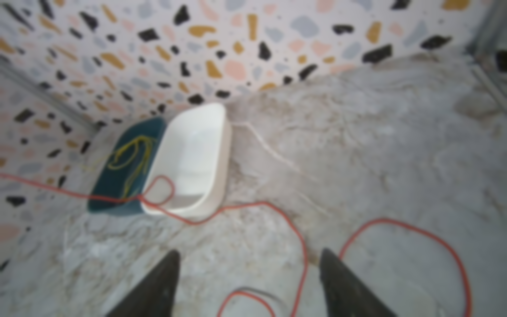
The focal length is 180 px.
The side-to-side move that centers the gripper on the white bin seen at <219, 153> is 5.2 cm to the left.
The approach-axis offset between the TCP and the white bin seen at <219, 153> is 24.0 cm.
